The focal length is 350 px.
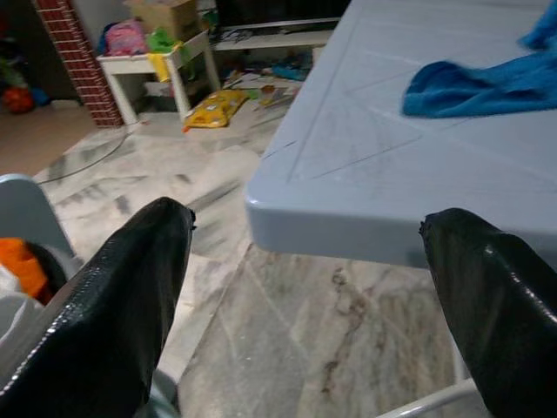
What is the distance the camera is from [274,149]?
27.2 centimetres

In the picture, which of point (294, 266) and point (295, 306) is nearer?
point (295, 306)

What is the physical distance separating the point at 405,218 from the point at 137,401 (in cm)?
17.4

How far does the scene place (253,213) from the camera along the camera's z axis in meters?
0.233

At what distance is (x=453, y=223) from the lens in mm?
87

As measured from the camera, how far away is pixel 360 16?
0.560 metres

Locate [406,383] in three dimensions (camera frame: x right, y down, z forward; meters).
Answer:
(0.293, 0.406, 0.813)

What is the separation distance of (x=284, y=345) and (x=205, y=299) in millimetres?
282

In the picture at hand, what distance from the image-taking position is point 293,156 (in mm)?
264

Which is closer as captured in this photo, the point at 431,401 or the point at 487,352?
the point at 487,352

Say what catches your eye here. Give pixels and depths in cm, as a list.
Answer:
- pale blue table (374, 148): 26.0 cm

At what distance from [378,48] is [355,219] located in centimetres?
31.2

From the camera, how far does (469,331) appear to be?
80 mm

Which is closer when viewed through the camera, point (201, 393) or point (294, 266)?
point (201, 393)

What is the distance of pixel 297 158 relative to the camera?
261 millimetres

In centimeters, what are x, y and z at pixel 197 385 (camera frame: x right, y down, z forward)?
(-20.2, 43.7, 86.6)

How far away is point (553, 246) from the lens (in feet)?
0.627

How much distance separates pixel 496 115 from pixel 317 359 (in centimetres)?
75.6
